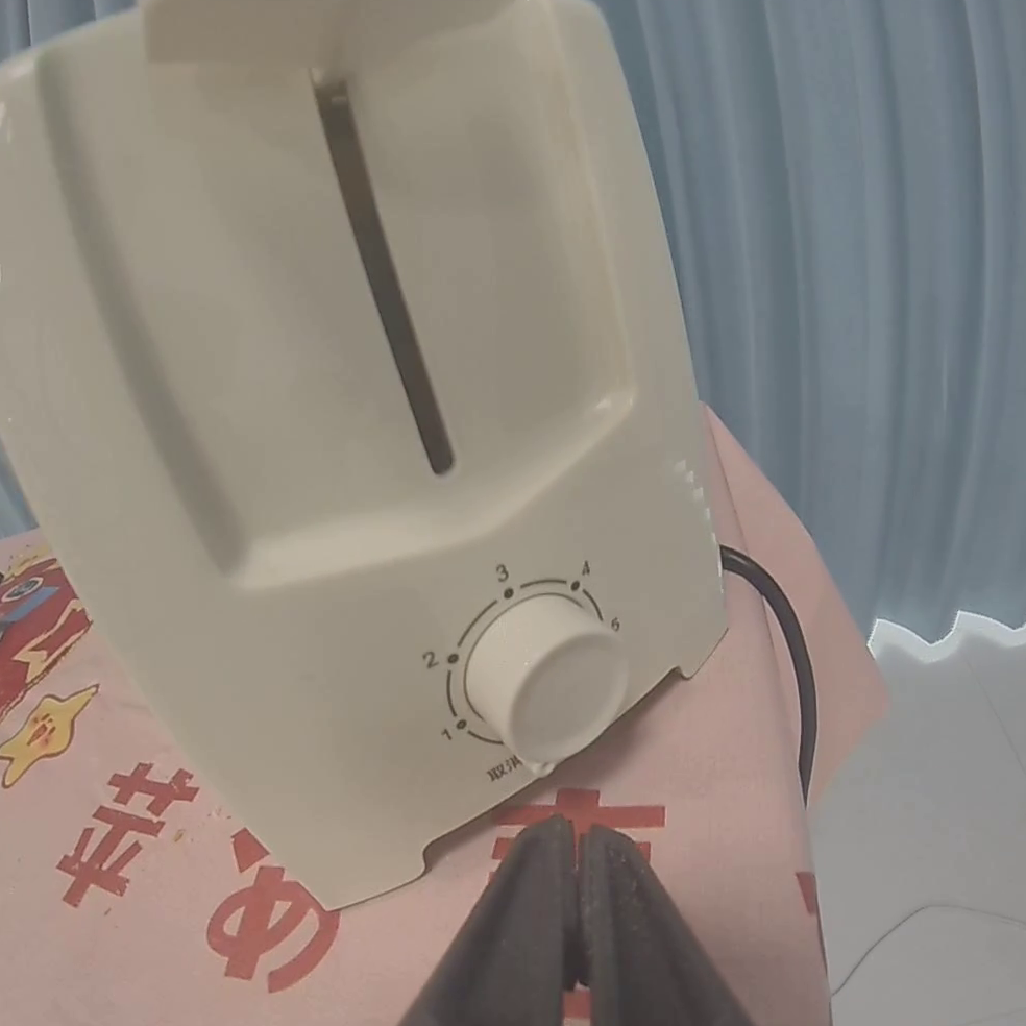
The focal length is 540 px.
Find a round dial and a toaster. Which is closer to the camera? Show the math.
Round dial: pixel (558, 678), depth: about 9.1 cm
Toaster: pixel (312, 358), depth: about 7.0 cm
Depths: 7.0 < 9.1
Answer: toaster
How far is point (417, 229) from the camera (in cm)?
7.4
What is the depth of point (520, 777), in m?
0.109
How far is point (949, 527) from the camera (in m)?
0.917
